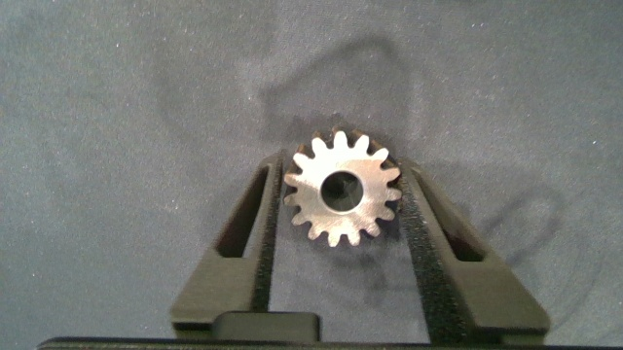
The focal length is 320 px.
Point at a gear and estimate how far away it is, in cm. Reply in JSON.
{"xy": [343, 193], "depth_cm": 12.3}
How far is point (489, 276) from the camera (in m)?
0.072
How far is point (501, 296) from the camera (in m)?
0.068
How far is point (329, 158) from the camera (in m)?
0.109
